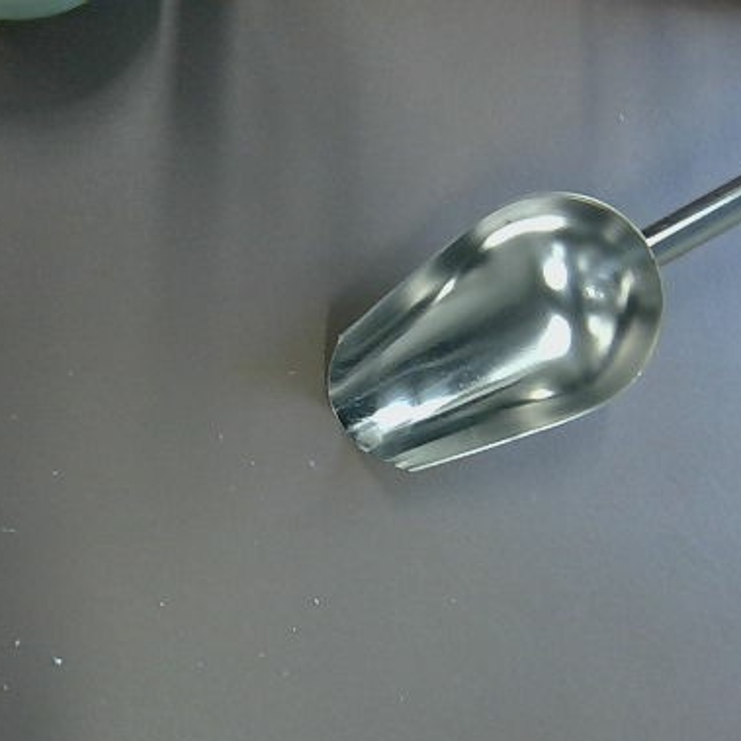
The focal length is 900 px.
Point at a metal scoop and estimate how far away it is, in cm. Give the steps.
Position in the image: (528, 321)
Edge pixels: (524, 200), (646, 360)
Size in pixels = sqrt((646 - 524)^2 + (360 - 200)^2) = 201 px
True size ≈ 8.6 cm
Distance from the camera = focal length * true size / size in pixels = 900 * 8.6 / 201 = 38.5 cm
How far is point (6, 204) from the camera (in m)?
0.394
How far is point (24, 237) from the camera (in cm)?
39.5
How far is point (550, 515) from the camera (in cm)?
42.4
